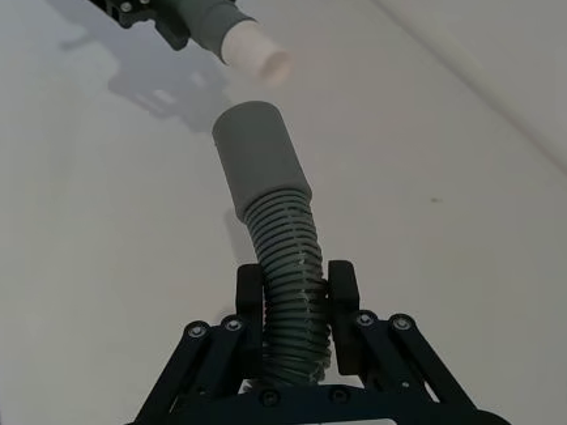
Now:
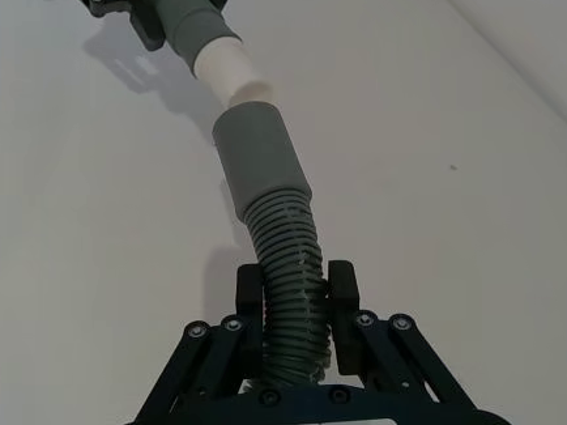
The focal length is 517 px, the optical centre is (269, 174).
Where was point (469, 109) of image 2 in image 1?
[447, 145]
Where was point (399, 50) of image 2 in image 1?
[379, 94]
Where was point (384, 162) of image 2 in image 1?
[371, 198]
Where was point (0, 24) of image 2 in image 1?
[11, 88]
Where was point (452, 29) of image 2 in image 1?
[428, 73]
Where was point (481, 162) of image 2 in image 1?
[461, 193]
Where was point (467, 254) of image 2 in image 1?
[452, 279]
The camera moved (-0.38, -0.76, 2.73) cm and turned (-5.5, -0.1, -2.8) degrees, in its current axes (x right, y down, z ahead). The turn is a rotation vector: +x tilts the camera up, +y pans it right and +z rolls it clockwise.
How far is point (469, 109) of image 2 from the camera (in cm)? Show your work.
Same point in image 1: (447, 145)
Lens distortion: small
Corrected for the turn = (447, 145) rotated by (5.5, 0.1, 2.8) degrees = (452, 104)
Shift in x = 452 − 469 = -17 px
Pixels from centre = 452 − 269 = 183 px
Depth = (focal length × move right − pixels from centre × move ahead) ÷ shift = (517 × (-0.38) − 183 × 2.73) ÷ (-17) = (-196.46 − 499.59) ÷ (-17) = -696.05 ÷ (-17) = 40.9 cm
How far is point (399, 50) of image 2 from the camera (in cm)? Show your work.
Same point in image 1: (379, 94)
Lens distortion: small
Corrected for the turn = (379, 94) rotated by (5.5, 0.1, 2.8) degrees = (387, 48)
Shift in x = 387 − 399 = -12 px
Pixels from centre = 387 − 269 = 118 px
Depth = (focal length × move right − pixels from centre × move ahead) ÷ shift = (517 × (-0.38) − 118 × 2.73) ÷ (-12) = (-196.46 − 322.14) ÷ (-12) = -518.6 ÷ (-12) = 43.2 cm
